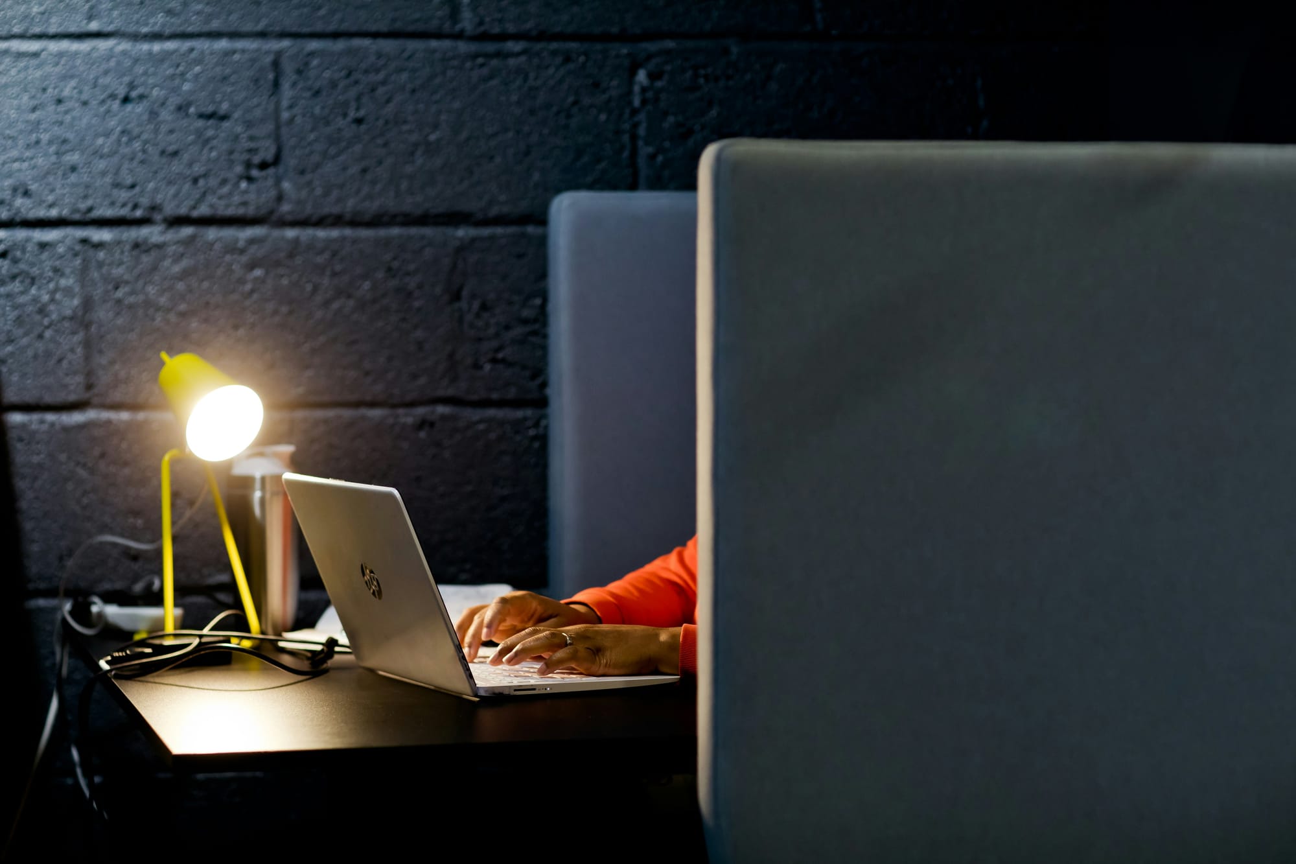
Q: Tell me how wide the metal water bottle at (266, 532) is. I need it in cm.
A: 6.9 centimeters
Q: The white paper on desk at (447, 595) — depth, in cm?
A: 166.2 centimeters
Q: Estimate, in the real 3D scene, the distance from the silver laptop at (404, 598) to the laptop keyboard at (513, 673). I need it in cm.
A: 13.2 centimeters
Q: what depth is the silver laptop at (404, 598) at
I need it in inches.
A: 44.8 inches
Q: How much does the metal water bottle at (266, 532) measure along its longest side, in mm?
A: 212 millimeters
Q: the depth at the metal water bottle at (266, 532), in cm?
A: 146.9 centimeters
